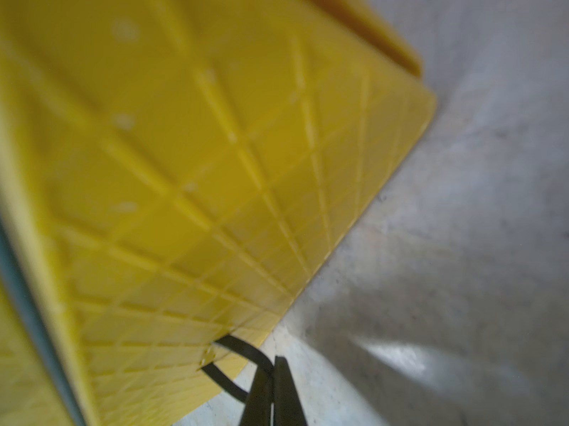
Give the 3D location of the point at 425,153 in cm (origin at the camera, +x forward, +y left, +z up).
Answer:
(6.2, -3.5, 1.4)

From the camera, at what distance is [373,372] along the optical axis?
81 mm

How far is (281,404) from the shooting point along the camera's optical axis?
6.6 cm

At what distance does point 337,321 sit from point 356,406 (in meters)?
0.03

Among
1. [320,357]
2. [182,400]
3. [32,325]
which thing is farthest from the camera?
[182,400]

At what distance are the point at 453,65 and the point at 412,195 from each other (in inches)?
1.11

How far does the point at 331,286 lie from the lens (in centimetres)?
9.1

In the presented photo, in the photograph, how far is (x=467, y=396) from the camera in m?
0.06

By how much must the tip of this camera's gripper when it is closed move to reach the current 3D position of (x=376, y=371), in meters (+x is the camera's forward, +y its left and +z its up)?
(-0.012, -0.034, 0.004)

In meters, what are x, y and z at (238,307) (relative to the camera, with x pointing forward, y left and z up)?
(0.079, 0.016, -0.030)

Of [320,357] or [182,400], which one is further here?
[182,400]

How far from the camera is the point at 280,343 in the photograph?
0.12 m

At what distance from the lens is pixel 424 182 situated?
0.207 ft

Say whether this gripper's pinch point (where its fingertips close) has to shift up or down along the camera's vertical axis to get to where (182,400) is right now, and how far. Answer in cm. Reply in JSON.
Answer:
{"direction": "down", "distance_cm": 3.9}

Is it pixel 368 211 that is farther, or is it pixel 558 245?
pixel 368 211

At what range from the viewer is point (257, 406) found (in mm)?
65

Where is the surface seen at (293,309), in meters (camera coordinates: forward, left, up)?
(0.109, -0.004, -0.042)

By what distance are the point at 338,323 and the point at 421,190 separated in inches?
2.13

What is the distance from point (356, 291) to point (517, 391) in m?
0.04

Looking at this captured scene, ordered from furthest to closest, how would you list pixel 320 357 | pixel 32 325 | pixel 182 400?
pixel 182 400 > pixel 320 357 > pixel 32 325

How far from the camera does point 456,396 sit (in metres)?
0.06

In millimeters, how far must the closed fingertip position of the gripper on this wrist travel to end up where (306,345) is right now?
18

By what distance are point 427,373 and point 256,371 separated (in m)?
0.05

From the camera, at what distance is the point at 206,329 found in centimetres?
7.7

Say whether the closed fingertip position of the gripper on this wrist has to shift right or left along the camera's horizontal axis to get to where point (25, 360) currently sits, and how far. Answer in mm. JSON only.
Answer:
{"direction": "left", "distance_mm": 53}

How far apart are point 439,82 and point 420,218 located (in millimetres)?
30
